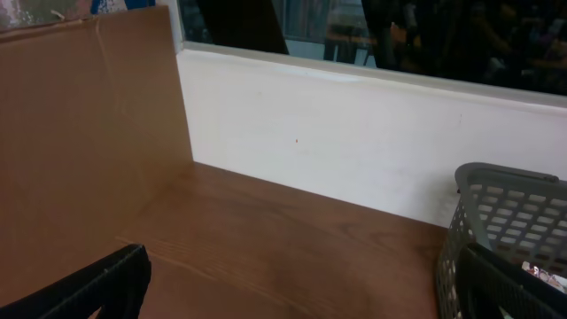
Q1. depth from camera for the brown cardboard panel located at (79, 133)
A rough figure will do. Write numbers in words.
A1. five hundred fifty-five millimetres

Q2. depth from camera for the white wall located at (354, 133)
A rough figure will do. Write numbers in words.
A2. seven hundred eleven millimetres

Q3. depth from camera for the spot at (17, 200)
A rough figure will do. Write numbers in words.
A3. four hundred seventy-nine millimetres

